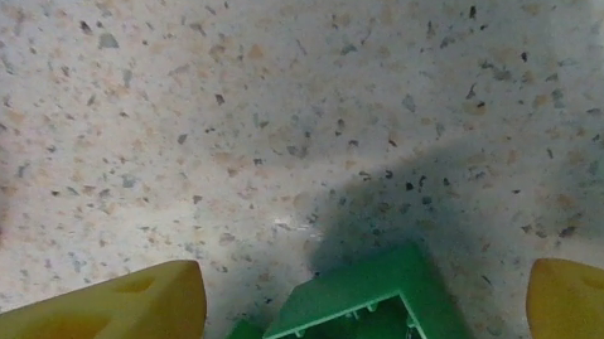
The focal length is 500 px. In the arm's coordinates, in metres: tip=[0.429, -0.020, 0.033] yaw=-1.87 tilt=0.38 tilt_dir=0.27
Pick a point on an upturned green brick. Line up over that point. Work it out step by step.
Upturned green brick: at (375, 330)
Going straight down, the gripper lands at: (366, 281)
Offset right in the image: about 0.002 m
Offset up in the image: about -0.011 m
Image right, in the arm's axes = (cos(yaw), sin(yaw)) = (cos(-1.87), sin(-1.87)) = (-0.295, -0.956)
Image up, in the arm's axes = (-sin(yaw), cos(yaw)) = (0.956, -0.295)
Move = offset right * image right + offset up * image up = 0.002 * (-0.295, -0.956) + (-0.011) * (0.956, -0.295) = (-0.011, 0.001) m
Target = tip + move = (0.429, -0.020) + (-0.011, 0.001) = (0.418, -0.019) m
Distance to move = sqrt((-0.011)^2 + 0.001^2) = 0.011 m
Lined up before moving (within 0.02 m)? 0.011 < 0.02, so yes
